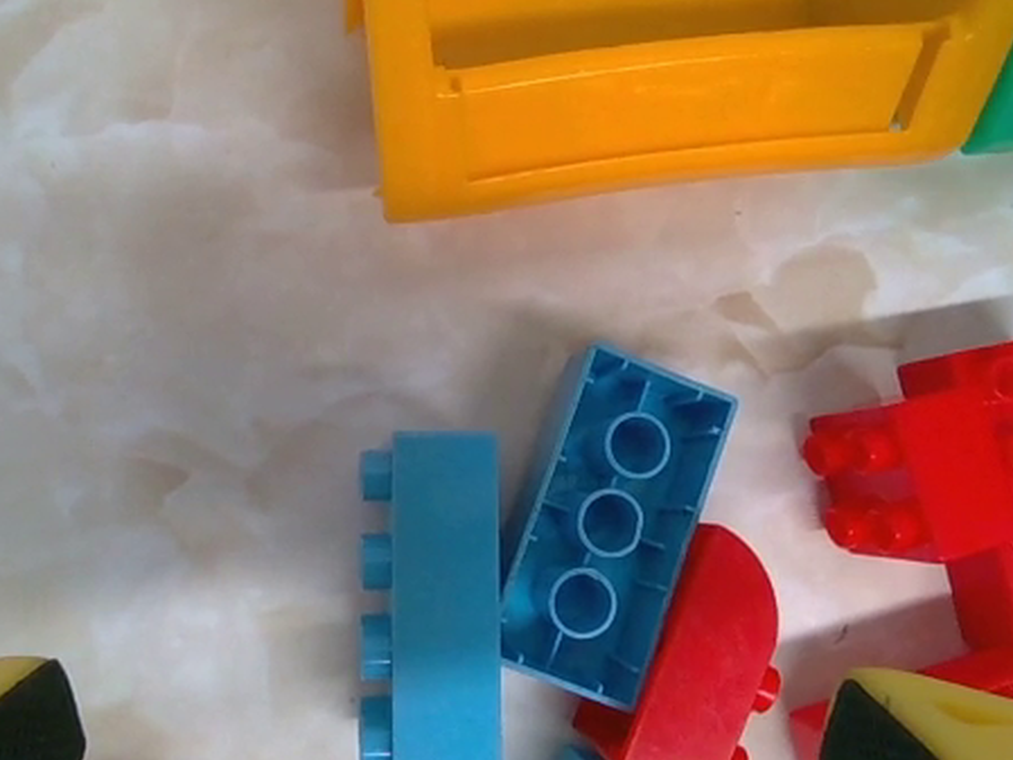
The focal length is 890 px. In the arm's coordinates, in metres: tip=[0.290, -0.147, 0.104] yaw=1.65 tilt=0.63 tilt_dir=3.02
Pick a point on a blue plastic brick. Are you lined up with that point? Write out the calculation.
Blue plastic brick: pixel (445, 614)
Going straight down, the gripper lands at: (395, 637)
Offset right in the picture ≈ 0.008 m
Offset up in the picture ≈ 0.004 m
Picture right, in the arm's axes = (cos(yaw), sin(yaw)) = (cos(1.65), sin(1.65)) = (-0.079, 0.997)
Picture up, in the arm's axes = (-sin(yaw), cos(yaw)) = (-0.997, -0.079)
Move = offset right × picture right + offset up × picture up = 0.008 × (-0.079, 0.997) + 0.004 × (-0.997, -0.079) = (-0.005, 0.008) m
New position = tip + move = (0.290, -0.147) + (-0.005, 0.008) = (0.285, -0.139) m
Length of the move = √((-0.005)² + 0.008²) = 0.009 m
Lined up (within 0.02 m)? 0.009 < 0.02, so yes
